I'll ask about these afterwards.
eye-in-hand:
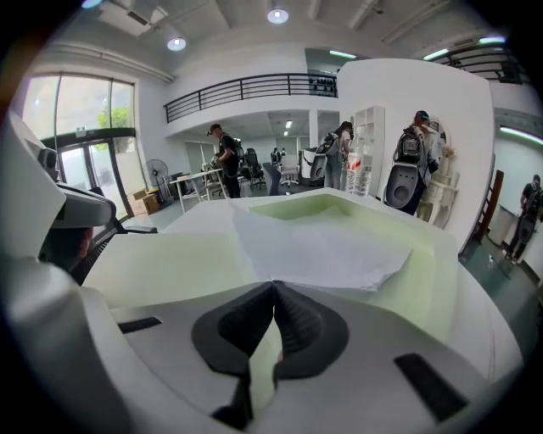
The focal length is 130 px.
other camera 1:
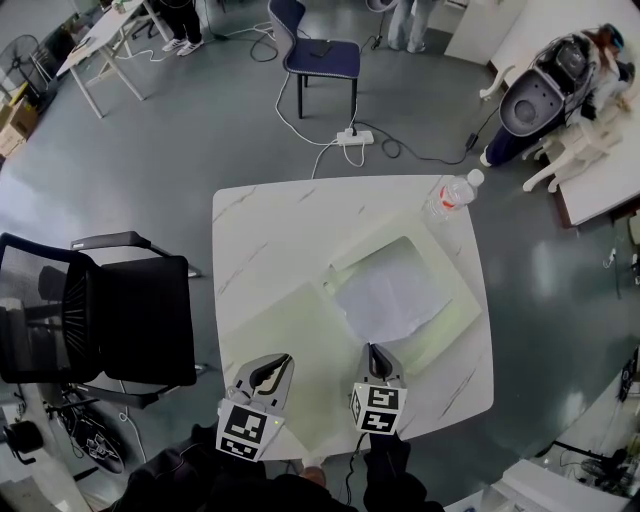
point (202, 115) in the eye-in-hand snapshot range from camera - 3.50 m
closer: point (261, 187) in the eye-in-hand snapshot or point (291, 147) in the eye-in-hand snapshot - point (261, 187) in the eye-in-hand snapshot
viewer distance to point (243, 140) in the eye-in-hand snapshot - 5.17 m
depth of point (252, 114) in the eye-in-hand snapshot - 3.68 m
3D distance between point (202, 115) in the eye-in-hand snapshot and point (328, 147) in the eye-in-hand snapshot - 4.55 m
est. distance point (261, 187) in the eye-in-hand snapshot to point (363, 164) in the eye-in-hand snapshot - 4.05 m
